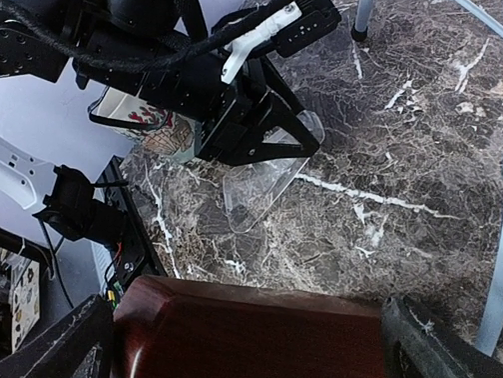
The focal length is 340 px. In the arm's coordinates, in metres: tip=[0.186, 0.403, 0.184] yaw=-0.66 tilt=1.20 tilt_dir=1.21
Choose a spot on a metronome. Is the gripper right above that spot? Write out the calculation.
Metronome: at (246, 343)
Where the gripper would land: (264, 321)
Gap right in the image ≈ -0.006 m
Gap up in the image ≈ -0.007 m
Image right, in the arm's axes = (cos(yaw), sin(yaw)) = (cos(-0.66), sin(-0.66)) = (0.790, -0.613)
Image up, in the arm's axes = (-sin(yaw), cos(yaw)) = (0.613, 0.790)
Move = gap right × image right + gap up × image up = -0.006 × (0.790, -0.613) + (-0.007) × (0.613, 0.790) = (-0.009, -0.002) m
Target = tip + move = (0.186, 0.403) + (-0.009, -0.002) = (0.177, 0.401) m
Distance to move = √((-0.009)² + (-0.002)²) = 0.009 m
Lined up (within 0.02 m)? 0.009 < 0.02, so yes
